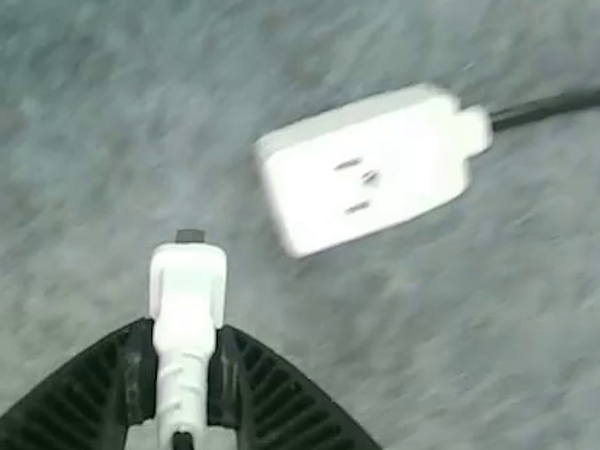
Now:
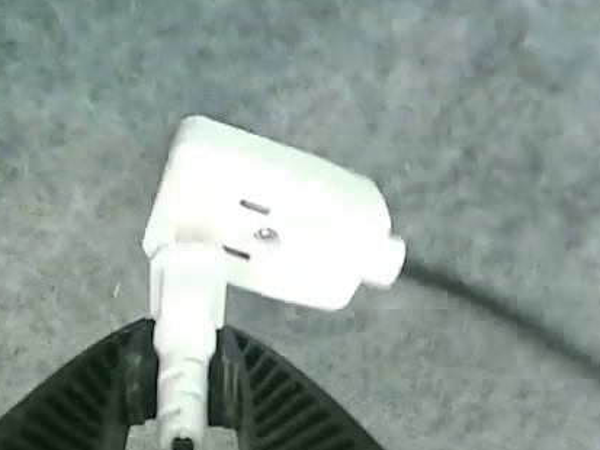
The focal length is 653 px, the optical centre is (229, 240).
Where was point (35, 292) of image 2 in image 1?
hidden
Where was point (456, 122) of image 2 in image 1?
[498, 16]
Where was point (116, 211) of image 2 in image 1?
[224, 179]
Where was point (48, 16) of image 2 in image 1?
[136, 26]
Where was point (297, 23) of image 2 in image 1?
out of view
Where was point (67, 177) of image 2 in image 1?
[177, 161]
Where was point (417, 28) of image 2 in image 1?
out of view
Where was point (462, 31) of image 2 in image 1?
out of view
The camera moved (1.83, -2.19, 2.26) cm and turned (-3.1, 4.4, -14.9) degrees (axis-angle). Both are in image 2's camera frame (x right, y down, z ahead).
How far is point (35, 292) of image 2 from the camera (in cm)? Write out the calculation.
In image 1: hidden, so can't triangulate
Depth ≈ 17.5 cm
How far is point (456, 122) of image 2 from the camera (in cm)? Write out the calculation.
In image 1: (498, 16)
Lens distortion: small
With the camera's turn undone = (498, 16) rotated by (3.1, -4.4, 14.9) degrees = (497, 54)
Disparity in y = 54 - 122 = -68 px
Pixels from centre = 54 - 240 = -186 px
Depth = (focal length · move down - pixels from centre · move ahead) / disparity = (653 · (-2.19) - (-186) · 2.26) / (-68) = (-1430.07 - (-420.36)) / (-68) = -1009.71 / (-68) = 14.8 cm
